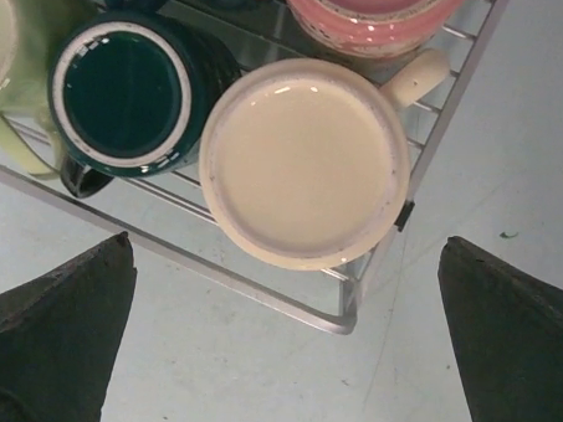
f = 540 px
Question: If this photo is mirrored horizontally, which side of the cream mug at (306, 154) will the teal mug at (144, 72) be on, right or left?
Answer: right

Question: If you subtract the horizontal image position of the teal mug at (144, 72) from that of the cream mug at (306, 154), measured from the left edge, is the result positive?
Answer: yes

